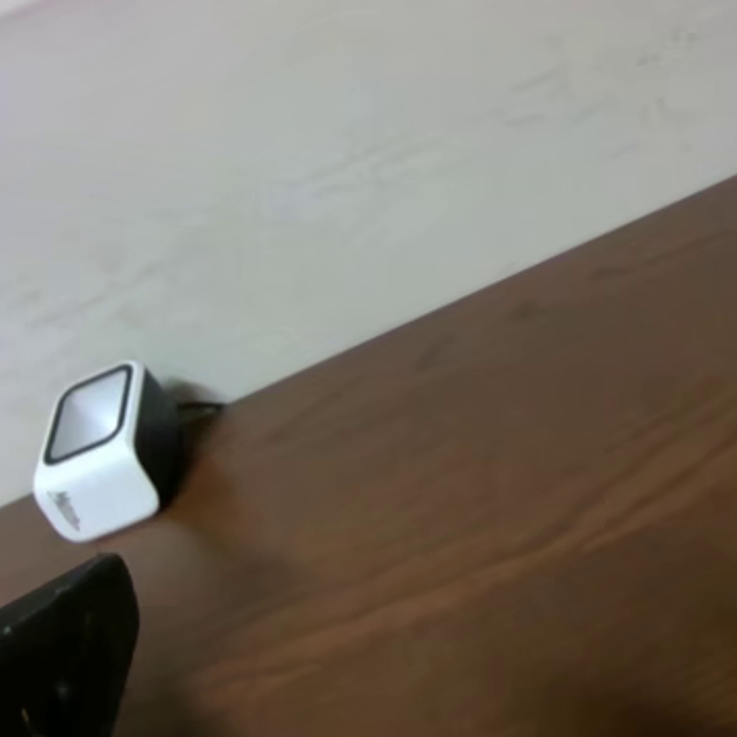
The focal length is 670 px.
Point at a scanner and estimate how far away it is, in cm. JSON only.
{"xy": [105, 451], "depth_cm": 47.5}
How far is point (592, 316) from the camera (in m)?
0.502
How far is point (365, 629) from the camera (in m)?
0.329
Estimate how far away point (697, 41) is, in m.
0.554
